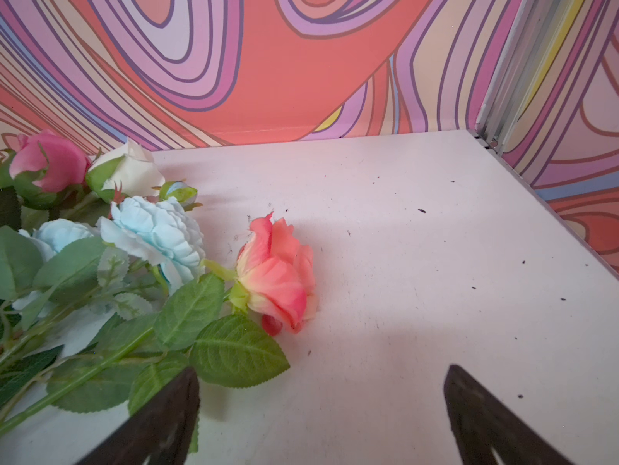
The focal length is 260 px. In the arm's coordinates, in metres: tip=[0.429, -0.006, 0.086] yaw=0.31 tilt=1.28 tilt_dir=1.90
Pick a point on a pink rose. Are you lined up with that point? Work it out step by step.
Pink rose: pixel (67, 162)
Spot straight below the gripper: (319, 431)
Gap right in the image ≈ -0.213 m
Gap up in the image ≈ 0.168 m
Image right, in the arm's axes = (cos(yaw), sin(yaw)) = (cos(0.31), sin(0.31)) = (0.952, 0.305)
Image up, in the arm's axes = (-sin(yaw), cos(yaw)) = (-0.305, 0.952)
Move = gap right × image right + gap up × image up = -0.213 × (0.952, 0.305) + 0.168 × (-0.305, 0.952) = (-0.254, 0.095) m
New position = tip + move = (0.429, -0.006) + (-0.254, 0.095) = (0.175, 0.089) m
Distance to move = √((-0.254)² + 0.095²) = 0.271 m
Lined up (within 0.02 m)? 0.271 ≥ 0.02, so no
